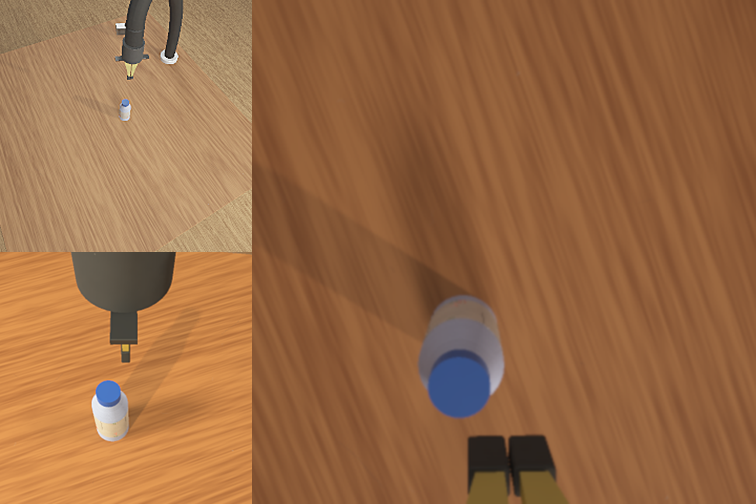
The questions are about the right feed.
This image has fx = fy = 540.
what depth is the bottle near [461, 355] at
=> 25.4 centimetres
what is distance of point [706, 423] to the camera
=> 37.8 centimetres
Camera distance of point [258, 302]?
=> 35.1 centimetres
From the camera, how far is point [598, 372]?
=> 37.0 centimetres
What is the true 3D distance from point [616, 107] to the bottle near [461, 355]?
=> 19.5 centimetres
